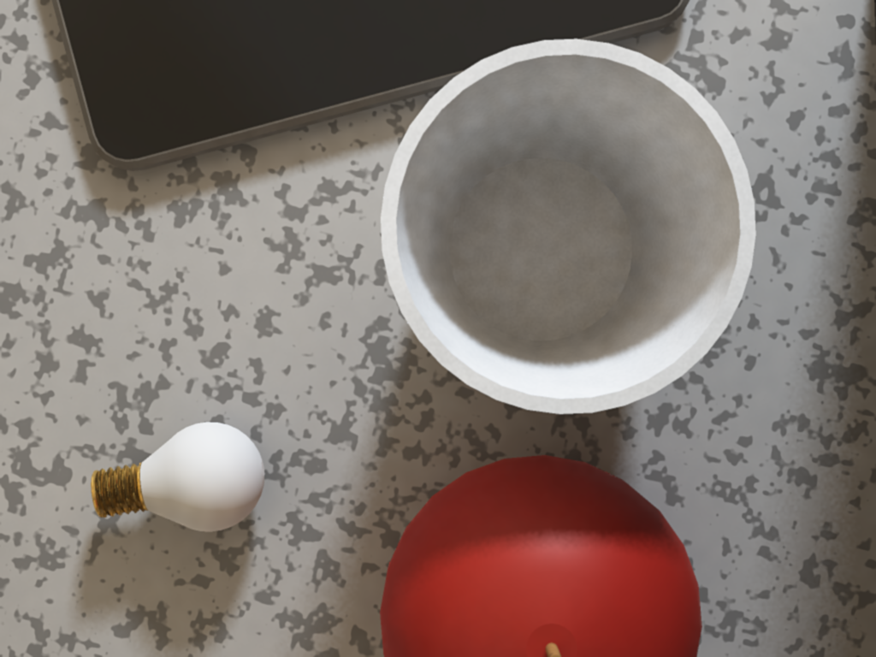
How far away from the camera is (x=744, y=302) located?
0.343 meters

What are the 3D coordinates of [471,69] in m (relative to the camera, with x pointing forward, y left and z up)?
(0.268, -0.007, 0.050)

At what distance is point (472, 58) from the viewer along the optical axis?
1.100 feet

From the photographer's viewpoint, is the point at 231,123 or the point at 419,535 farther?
the point at 231,123

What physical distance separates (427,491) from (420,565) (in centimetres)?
5.3

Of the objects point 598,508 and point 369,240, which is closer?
point 598,508

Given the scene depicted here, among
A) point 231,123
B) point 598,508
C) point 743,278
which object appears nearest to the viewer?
point 743,278

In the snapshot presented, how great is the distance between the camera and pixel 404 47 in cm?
33.5

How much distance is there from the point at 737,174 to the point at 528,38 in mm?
87

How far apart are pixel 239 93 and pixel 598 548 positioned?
14.1 centimetres

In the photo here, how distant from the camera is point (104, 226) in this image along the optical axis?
34.3 cm

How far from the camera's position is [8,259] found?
0.343m

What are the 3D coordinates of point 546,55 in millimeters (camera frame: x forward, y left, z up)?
(268, -21, 53)

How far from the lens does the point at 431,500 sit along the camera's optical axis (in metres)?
0.308

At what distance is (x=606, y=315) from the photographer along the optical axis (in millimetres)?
337

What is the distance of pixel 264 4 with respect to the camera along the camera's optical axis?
33.5 centimetres

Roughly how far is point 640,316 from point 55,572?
0.158 m

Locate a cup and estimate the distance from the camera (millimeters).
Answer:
(568, 226), 339 millimeters
